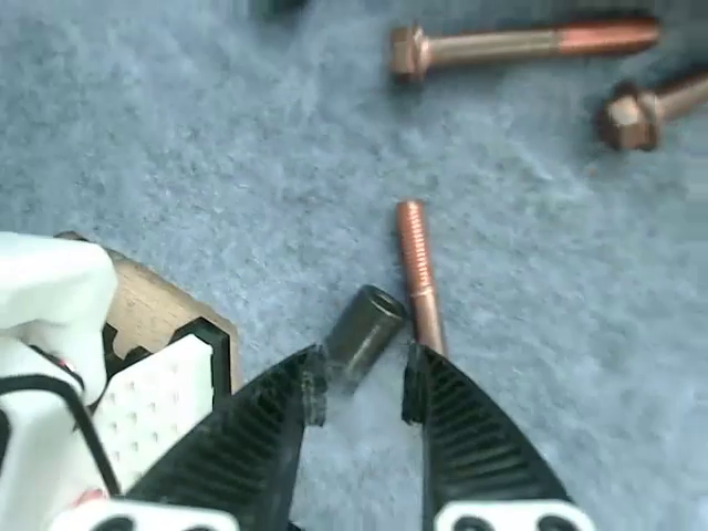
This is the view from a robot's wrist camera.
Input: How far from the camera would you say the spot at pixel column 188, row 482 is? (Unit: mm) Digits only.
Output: 81
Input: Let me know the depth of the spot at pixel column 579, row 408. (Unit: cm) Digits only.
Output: 15.9
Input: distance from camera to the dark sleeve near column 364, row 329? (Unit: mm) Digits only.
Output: 160
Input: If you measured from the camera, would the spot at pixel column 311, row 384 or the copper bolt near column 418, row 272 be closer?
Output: spot at pixel column 311, row 384
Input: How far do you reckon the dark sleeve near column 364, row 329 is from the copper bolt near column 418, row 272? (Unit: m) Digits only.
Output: 0.025
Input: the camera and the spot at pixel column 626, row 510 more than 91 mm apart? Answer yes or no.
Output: Yes
